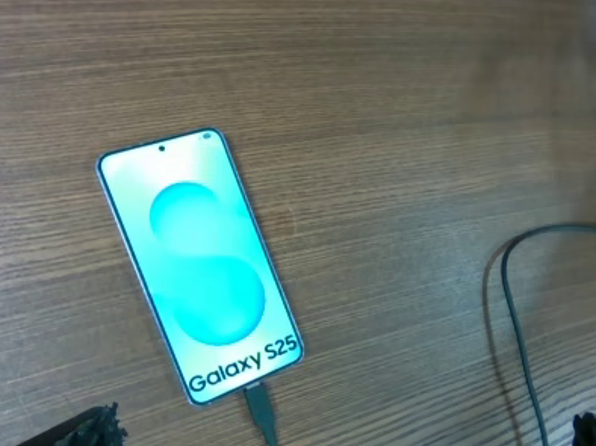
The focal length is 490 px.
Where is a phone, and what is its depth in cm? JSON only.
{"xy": [171, 180], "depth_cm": 27.0}
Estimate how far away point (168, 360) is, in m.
0.268
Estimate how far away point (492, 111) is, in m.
0.374
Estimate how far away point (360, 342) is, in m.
0.314
